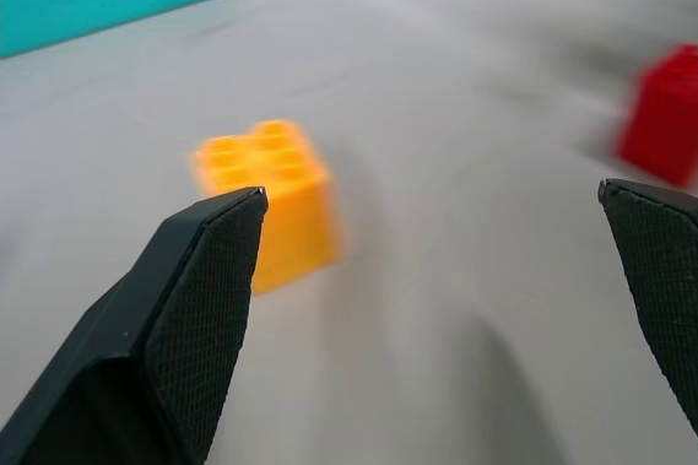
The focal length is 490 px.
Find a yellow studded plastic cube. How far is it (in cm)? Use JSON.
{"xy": [274, 156], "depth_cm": 14.5}
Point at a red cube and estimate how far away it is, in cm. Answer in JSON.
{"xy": [691, 95], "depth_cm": 15.7}
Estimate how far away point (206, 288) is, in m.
0.07
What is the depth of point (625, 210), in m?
0.09
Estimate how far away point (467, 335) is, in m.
0.14
